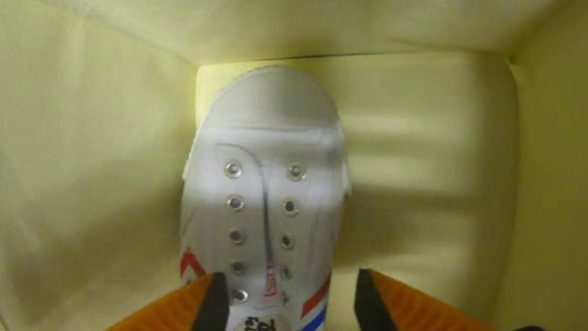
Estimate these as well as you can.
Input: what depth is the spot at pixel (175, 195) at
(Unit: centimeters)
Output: 18.7
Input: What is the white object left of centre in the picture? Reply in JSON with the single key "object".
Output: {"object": "shoe"}
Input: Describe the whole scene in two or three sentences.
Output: The view looks down into a pale yellow, fabric-like container with a white lace-up style shoe lying on the left side of its bottom. The shoe has metal eyelets but no laces visible, with red and blue markings near the lower edge of the picture. Two dark-tipped orange gripper fingers reach in from the bottom edge.
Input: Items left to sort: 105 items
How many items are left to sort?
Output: 105 items
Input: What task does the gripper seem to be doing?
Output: It seems to be picking up a shoe from a container or placing it inside.
